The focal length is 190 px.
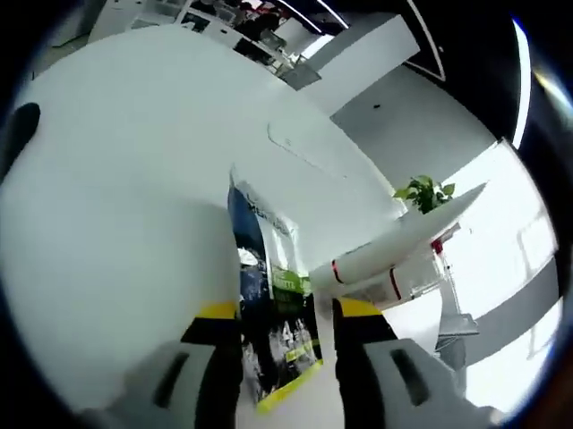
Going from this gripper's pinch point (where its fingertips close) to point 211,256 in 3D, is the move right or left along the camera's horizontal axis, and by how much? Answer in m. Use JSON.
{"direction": "left", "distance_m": 0.055}

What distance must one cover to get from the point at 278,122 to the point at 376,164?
263.5 centimetres

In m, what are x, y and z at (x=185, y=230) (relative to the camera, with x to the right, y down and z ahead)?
(-0.077, 0.012, 0.125)

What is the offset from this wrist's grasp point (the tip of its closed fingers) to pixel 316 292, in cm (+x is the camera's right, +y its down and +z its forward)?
(2.9, 2.6, 4.8)

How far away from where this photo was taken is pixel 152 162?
0.412ft

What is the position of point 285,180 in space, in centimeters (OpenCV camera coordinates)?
(-0.6, -4.7, 25.6)

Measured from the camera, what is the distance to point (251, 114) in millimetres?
292

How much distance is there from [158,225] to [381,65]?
3125mm

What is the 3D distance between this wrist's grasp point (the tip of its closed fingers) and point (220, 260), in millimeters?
53

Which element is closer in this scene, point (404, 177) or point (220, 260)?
point (220, 260)

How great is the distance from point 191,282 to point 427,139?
9.772 feet

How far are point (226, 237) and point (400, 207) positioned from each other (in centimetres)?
127.8

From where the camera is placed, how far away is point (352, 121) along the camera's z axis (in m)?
2.970

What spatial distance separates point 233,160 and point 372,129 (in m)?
3.160

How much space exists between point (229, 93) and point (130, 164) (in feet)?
0.833

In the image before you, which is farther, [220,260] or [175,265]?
[220,260]

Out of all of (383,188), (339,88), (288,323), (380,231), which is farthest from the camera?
(339,88)

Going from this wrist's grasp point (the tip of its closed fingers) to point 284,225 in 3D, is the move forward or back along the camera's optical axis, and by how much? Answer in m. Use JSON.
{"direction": "forward", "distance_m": 0.074}

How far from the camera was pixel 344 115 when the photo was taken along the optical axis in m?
3.120

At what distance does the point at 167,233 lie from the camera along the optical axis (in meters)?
0.113

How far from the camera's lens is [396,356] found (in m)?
0.048

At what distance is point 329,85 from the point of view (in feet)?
7.166

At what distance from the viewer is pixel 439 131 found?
6.086 ft

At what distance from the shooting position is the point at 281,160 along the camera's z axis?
0.278 m

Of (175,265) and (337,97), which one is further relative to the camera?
(337,97)

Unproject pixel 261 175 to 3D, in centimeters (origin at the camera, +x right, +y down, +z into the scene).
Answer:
(-3.3, -4.7, 22.3)

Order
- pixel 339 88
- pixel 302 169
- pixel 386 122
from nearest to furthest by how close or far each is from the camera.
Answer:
pixel 302 169 → pixel 339 88 → pixel 386 122
